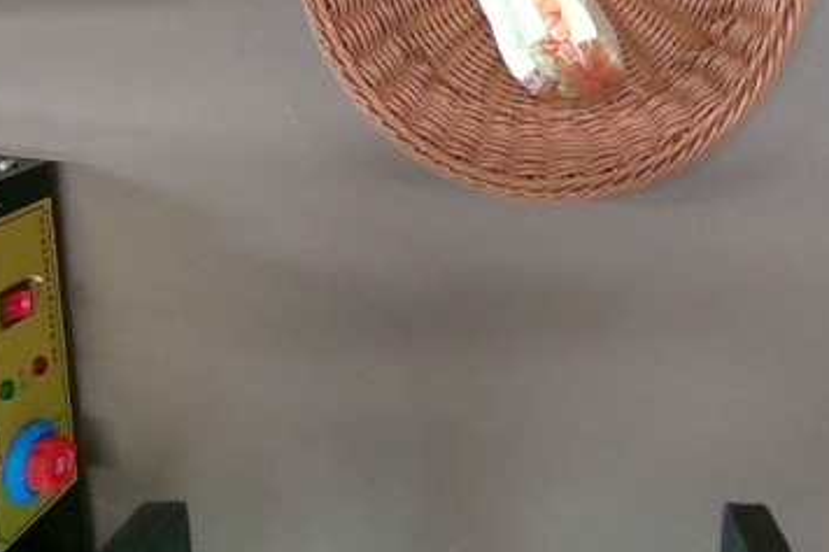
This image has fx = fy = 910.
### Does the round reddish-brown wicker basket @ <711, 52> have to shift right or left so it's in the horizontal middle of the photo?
left

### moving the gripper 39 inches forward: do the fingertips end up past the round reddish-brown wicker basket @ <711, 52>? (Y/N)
Y

